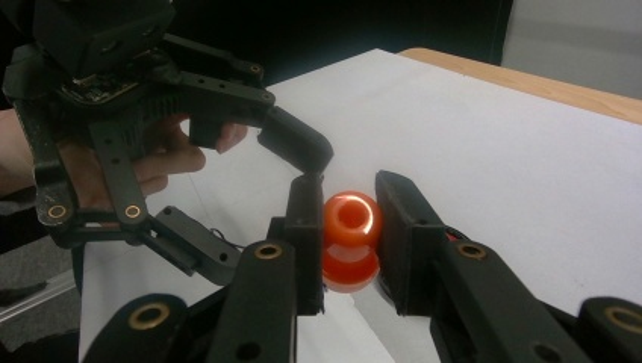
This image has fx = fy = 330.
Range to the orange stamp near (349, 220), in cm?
9.5 cm.

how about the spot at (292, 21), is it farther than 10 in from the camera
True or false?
True.

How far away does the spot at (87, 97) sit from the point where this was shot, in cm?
12.8 cm.

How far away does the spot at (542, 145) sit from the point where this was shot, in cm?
31.3 cm.

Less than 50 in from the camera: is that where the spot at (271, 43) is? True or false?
True.

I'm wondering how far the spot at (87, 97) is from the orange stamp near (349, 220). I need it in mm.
114 mm.

